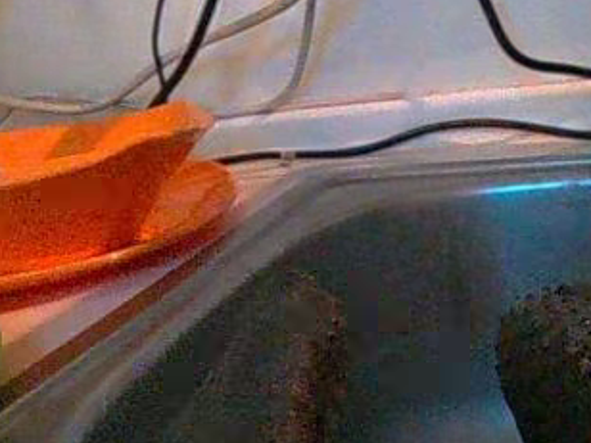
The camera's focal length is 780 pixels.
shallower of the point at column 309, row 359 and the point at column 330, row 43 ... point at column 309, row 359
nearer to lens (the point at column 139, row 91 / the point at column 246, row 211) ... point at column 246, row 211
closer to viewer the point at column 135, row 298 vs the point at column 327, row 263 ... point at column 135, row 298
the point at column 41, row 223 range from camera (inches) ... 13.9
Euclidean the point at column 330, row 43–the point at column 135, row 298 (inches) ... 10.7
